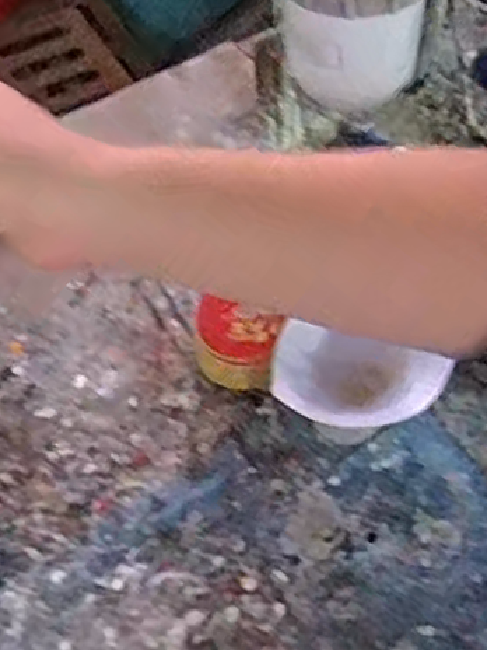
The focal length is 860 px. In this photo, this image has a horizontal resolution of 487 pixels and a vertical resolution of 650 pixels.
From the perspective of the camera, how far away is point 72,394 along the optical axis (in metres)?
0.714

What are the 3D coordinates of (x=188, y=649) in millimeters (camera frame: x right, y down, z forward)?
(-36, 217, 617)

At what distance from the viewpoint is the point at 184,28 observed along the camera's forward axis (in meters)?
1.552

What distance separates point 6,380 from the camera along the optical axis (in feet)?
2.371

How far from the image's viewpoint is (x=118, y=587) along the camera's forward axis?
63.5 cm

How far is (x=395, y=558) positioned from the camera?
0.628 metres

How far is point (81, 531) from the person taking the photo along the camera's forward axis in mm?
658

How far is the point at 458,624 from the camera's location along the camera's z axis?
0.601m

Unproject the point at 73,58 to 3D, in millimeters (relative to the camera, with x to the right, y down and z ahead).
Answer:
(-243, -385, 1218)

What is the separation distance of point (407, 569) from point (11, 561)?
28.2cm

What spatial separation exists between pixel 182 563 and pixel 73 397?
162mm

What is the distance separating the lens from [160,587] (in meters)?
0.636

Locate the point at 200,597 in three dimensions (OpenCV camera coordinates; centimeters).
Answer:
(-2.8, 18.8, 63.1)

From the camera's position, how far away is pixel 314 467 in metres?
0.667

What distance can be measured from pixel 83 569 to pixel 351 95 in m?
0.384

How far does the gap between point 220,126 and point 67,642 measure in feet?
1.539
